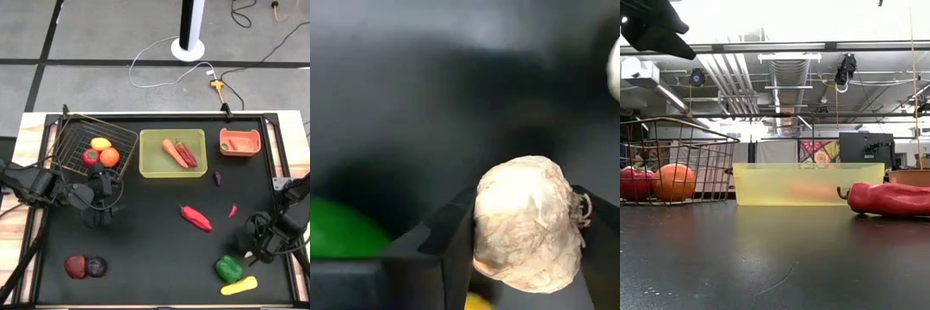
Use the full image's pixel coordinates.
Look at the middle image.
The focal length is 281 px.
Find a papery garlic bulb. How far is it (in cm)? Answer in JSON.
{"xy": [528, 221], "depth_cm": 7.9}
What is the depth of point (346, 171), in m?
0.152
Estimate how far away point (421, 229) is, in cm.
7.0
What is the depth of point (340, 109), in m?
0.132
